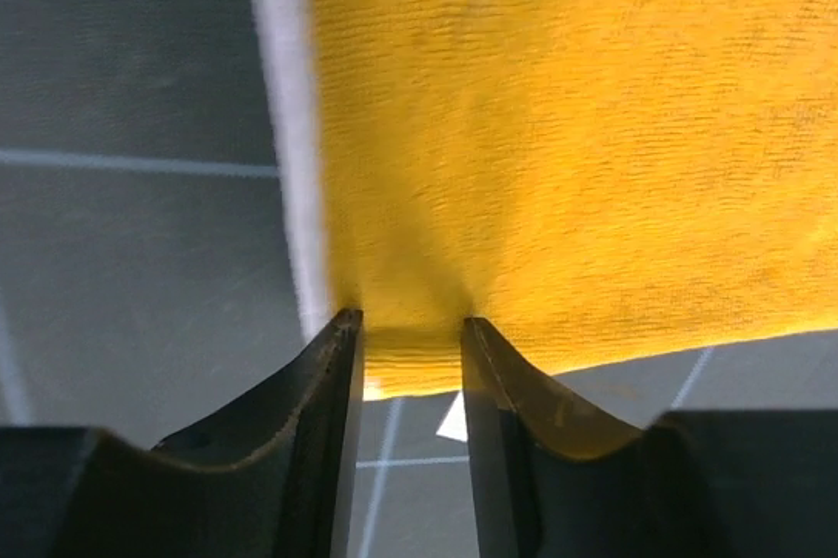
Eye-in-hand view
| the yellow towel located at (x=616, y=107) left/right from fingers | Right by 44 mm. |
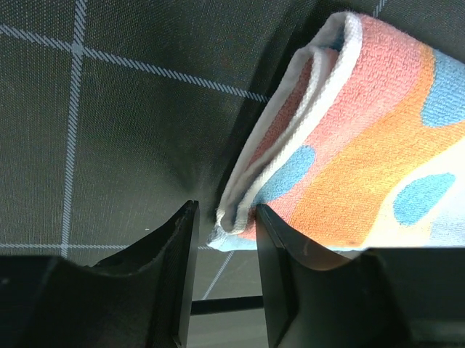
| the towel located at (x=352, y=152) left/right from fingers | Right by 60 mm. |
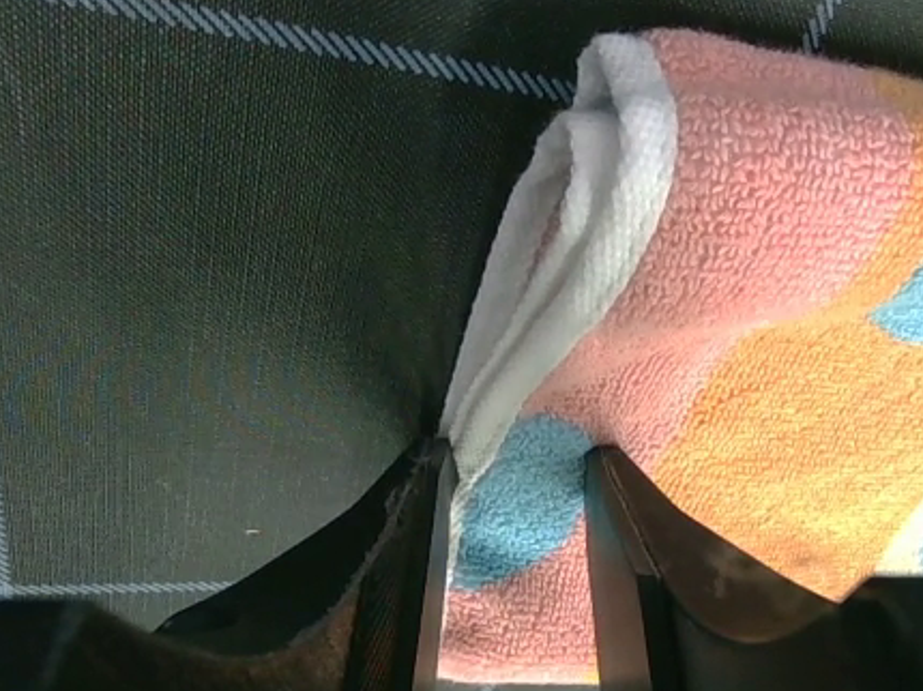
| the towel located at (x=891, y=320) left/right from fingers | Right by 58 mm. |
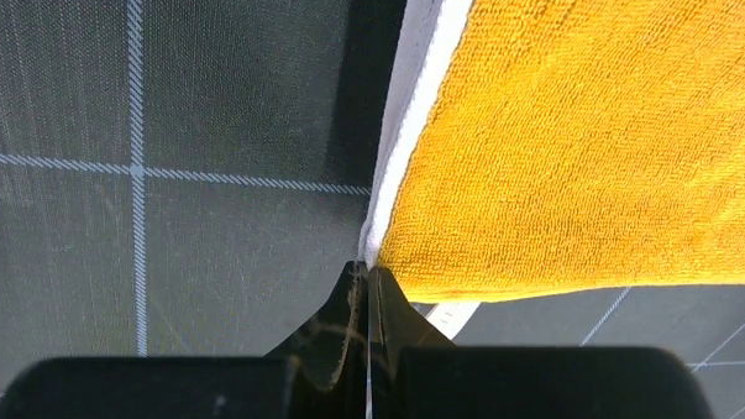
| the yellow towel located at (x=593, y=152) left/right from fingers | Right by 71 mm. |
